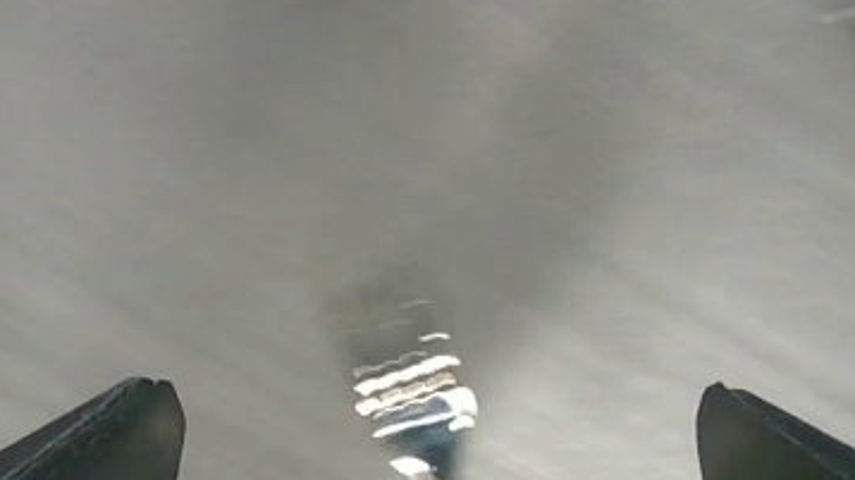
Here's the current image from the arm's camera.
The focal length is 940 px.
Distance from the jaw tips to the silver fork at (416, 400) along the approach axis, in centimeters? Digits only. 6.3
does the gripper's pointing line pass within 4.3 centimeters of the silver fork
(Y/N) N
